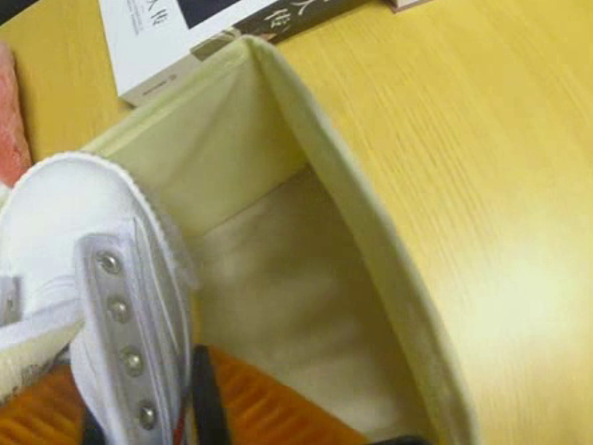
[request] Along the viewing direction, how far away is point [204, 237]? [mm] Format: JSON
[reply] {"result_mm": 346}
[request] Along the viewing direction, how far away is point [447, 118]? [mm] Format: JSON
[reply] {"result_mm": 330}
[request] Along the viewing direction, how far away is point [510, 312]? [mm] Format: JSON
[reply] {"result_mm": 293}
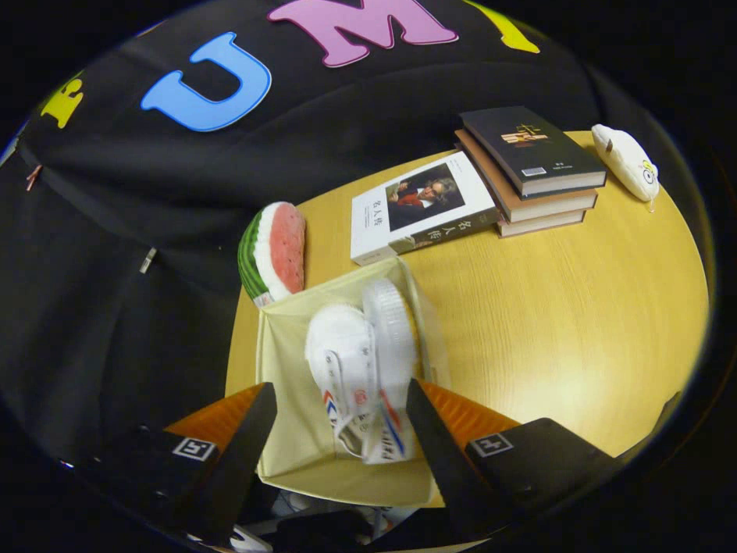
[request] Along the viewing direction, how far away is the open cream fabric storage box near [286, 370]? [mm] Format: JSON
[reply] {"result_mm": 307}
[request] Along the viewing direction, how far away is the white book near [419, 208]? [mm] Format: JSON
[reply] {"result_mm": 420}
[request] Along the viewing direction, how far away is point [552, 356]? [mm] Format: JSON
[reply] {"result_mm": 270}
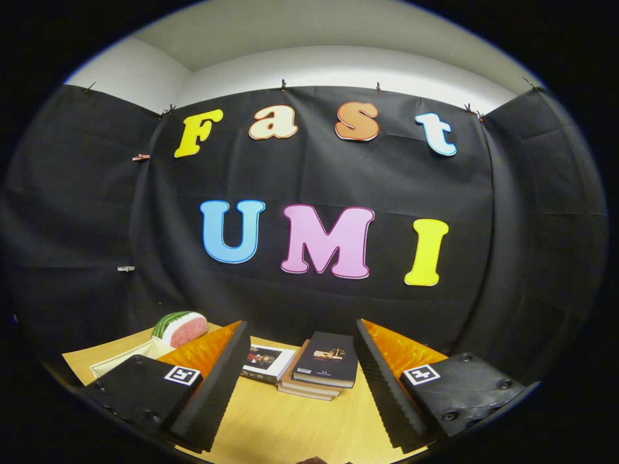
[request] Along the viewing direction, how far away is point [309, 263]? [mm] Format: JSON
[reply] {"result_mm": 857}
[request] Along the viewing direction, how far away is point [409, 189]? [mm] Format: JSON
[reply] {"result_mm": 796}
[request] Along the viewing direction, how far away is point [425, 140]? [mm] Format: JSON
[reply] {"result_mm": 780}
